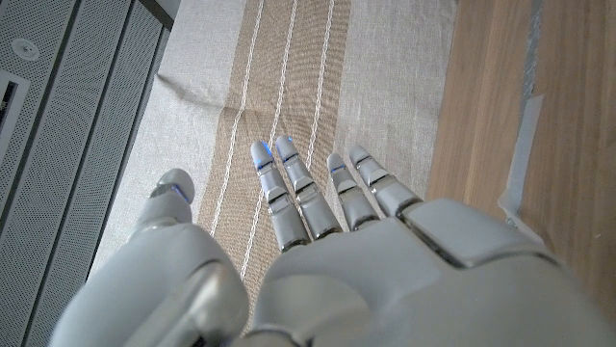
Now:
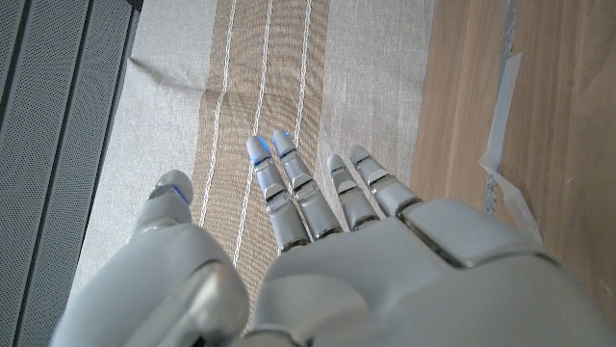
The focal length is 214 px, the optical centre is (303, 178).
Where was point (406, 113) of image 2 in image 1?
[421, 139]
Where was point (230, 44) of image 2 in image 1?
[250, 65]
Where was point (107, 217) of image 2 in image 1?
[123, 223]
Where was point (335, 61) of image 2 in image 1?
[351, 85]
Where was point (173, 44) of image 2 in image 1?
[197, 63]
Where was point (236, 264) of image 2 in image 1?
[242, 280]
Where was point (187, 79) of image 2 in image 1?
[208, 96]
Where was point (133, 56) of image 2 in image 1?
[160, 72]
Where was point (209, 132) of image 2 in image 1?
[225, 147]
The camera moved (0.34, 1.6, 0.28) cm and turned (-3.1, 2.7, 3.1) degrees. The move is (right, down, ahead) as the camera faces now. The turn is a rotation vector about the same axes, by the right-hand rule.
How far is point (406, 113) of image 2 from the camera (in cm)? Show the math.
In image 1: (421, 139)
Lens distortion: small
With the camera's turn undone = (421, 139) rotated by (3.1, -2.7, -3.1) degrees = (407, 122)
Disparity in y = 122 - 113 = 9 px, too small to triangulate
Depth by eye ≈ 50.8 cm
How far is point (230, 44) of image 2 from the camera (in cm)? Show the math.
In image 1: (250, 65)
Lens distortion: small, but non-square pixels can throw off triangulation
Depth by eye ≈ 59.2 cm
